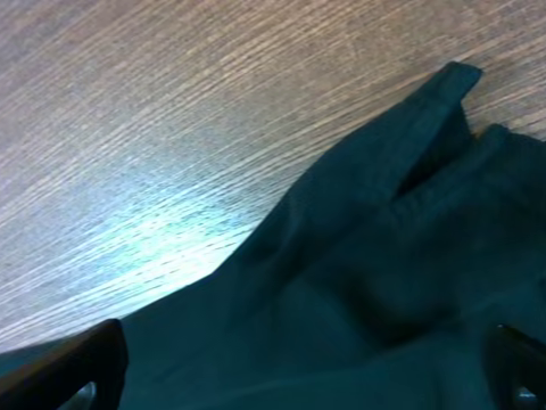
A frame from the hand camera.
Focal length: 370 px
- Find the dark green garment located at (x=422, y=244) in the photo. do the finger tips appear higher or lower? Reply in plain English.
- The finger tips are lower in the photo.
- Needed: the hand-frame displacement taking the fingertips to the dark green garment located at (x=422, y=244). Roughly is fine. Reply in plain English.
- 2 in right, 0 in up and 2 in forward to reach the dark green garment.
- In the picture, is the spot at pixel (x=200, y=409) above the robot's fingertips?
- No.
